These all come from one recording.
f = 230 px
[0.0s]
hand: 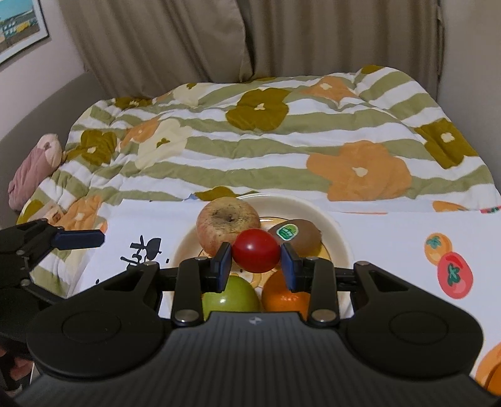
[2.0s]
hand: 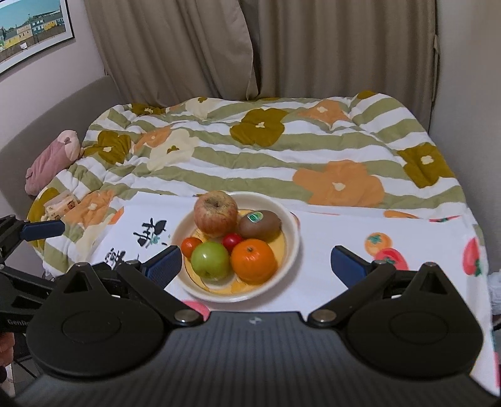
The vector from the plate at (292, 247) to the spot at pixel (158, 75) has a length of 153.1 centimeters.
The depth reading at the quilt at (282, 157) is 83.4 centimeters.
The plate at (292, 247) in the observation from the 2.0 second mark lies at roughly 31.1 centimeters from the camera.
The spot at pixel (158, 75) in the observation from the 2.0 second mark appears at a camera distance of 134.8 centimeters.
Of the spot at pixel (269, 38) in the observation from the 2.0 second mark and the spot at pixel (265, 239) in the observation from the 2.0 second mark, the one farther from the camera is the spot at pixel (269, 38) in the observation from the 2.0 second mark.
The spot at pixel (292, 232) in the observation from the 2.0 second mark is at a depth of 33.2 centimeters.
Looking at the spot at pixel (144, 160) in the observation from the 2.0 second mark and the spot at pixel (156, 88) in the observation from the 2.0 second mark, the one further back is the spot at pixel (156, 88) in the observation from the 2.0 second mark.
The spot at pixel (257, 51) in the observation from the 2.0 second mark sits 108.2 centimeters from the camera.
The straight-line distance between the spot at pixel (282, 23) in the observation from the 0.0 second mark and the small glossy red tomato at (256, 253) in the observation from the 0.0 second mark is 117.0 centimeters.
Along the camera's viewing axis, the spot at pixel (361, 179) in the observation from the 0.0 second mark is 54.4 centimeters out.
